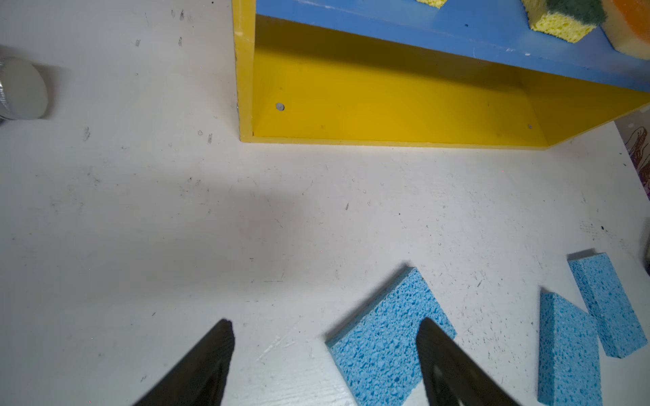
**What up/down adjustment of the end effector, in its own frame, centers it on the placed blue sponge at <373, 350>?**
0.122 m down.

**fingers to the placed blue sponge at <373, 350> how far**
About 0.147 m.

